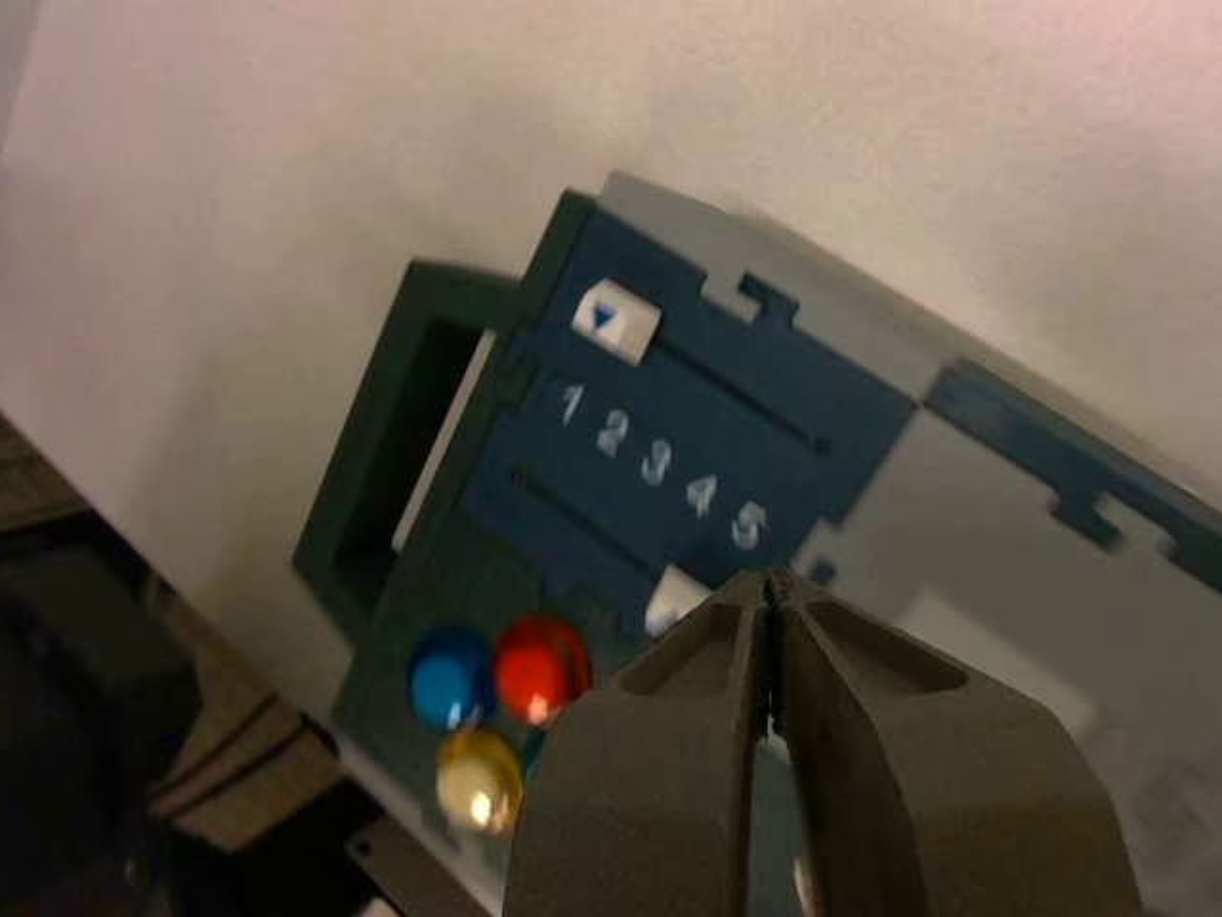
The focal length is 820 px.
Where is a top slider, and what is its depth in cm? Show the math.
Pixel: (615, 323)
Edge pixels: (602, 346), (632, 293)
Size in pixels = √((632 - 602)² + (346 - 293)²) = 61 px
Actual size ≈ 1.6 cm
Distance = focal length × actual size / size in pixels = 820 × 1.6 / 61 = 21.5 cm
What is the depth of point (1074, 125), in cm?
25.0
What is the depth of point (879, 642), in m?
0.10
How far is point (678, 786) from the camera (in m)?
0.07
